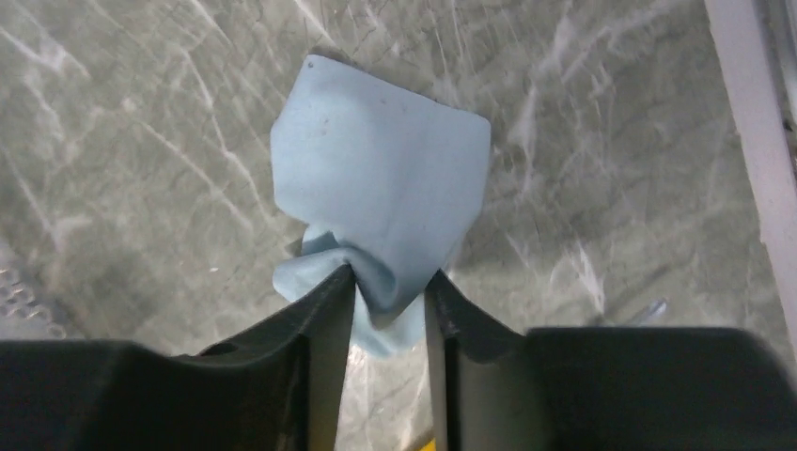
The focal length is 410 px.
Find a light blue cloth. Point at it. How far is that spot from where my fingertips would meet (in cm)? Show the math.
Where the fingertips would meet: pixel (390, 274), depth ≈ 14.9 cm
Light blue cloth: pixel (380, 154), depth ≈ 13.2 cm
Ahead = object depth − fingertip depth = 13.2 − 14.9 = -1.7 cm
Right of the fingertips ≈ -0.3 cm
Down from the fingertips ≈ -4.1 cm
Distance = √(ahead² + right² + down²) = √((-1.7)² + (-0.3)² + (-4.1)²) = 4.4 cm
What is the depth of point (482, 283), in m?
0.16
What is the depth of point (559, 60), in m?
0.13
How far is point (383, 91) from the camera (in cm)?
13.4
